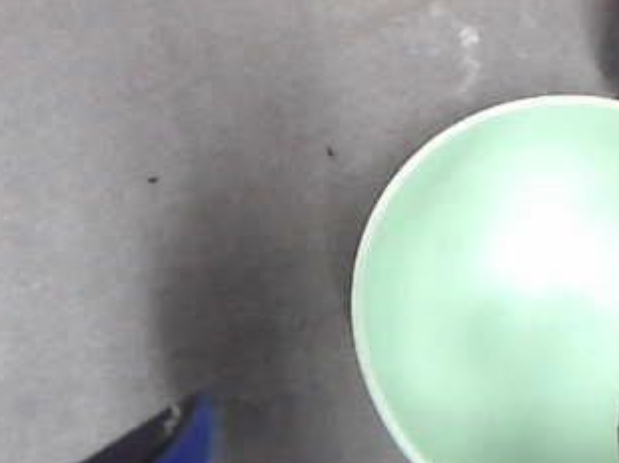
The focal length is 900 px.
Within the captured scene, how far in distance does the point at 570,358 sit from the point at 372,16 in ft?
0.601

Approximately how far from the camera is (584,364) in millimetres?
340

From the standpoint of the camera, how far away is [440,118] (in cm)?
39.8

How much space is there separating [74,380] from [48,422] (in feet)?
0.058

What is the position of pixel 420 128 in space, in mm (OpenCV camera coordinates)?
(49, -45, 397)

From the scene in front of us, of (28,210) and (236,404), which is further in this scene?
(28,210)

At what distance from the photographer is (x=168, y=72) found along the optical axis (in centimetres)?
41.5

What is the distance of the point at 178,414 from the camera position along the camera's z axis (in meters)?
0.124

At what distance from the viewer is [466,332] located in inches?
13.68

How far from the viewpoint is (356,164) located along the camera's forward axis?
39.2 centimetres

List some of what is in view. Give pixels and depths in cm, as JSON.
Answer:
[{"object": "green bowl", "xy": [584, 316], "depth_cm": 34.8}]

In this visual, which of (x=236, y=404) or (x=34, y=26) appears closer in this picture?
(x=236, y=404)

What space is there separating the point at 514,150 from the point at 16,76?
0.736 feet

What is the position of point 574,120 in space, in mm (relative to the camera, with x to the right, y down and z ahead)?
(94, -40, 316)

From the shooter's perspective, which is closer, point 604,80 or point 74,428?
point 74,428

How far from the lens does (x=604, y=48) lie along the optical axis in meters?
0.407

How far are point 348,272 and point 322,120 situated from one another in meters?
0.072

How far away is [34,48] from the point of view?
423 millimetres
